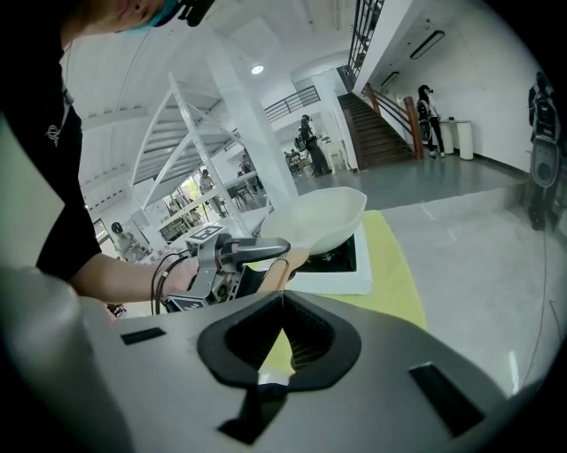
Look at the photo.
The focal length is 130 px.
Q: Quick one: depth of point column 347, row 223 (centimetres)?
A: 38.4 centimetres
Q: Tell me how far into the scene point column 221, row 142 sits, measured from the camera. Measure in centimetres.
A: 118.7 centimetres
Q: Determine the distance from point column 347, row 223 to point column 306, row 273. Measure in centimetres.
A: 19.8 centimetres
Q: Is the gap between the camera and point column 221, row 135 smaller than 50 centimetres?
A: no
